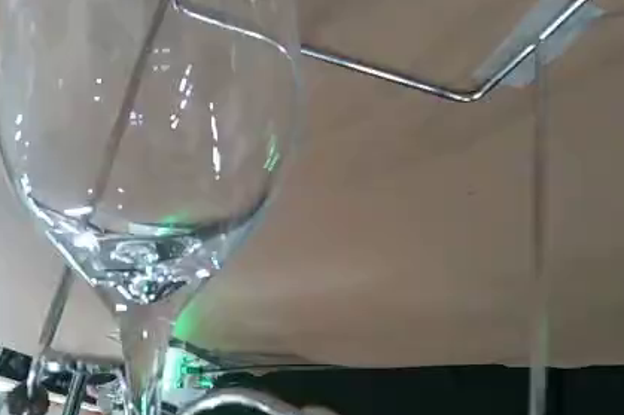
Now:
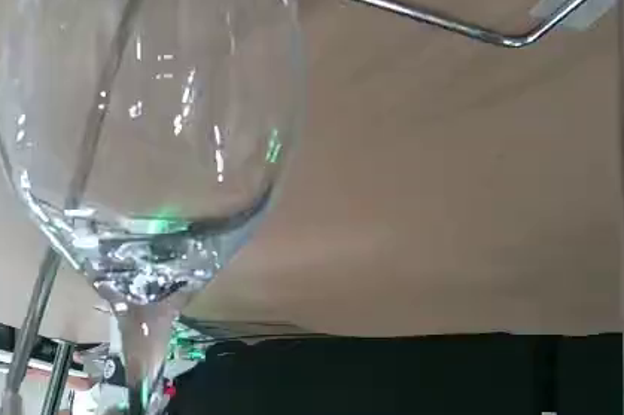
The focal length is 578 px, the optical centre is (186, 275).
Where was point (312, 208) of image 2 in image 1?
[307, 241]
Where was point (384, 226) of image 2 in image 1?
[374, 258]
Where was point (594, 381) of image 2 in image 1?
out of view
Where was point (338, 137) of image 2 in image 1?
[325, 176]
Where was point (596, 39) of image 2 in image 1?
[533, 96]
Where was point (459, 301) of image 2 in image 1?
[451, 331]
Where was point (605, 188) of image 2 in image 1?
[565, 223]
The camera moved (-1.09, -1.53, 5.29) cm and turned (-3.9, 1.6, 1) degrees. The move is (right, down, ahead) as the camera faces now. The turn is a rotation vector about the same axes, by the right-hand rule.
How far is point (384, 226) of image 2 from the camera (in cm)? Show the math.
In image 1: (374, 258)
Lens distortion: small
Corrected for the turn = (374, 258) rotated by (3.9, -1.6, -1) degrees = (356, 216)
Shift in x = 356 − 384 = -28 px
Pixels from centre = 356 − 186 = 170 px
Depth = (focal length × move right − pixels from centre × move ahead) / shift = (578 × (-1.09) − 170 × 5.29) / (-28) = (-630.02 − 899.3) / (-28) = -1529.32 / (-28) = 54.6 cm
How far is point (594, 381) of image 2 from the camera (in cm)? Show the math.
In image 1: out of view, so can't triangulate
Estimated depth ≈ 115.4 cm
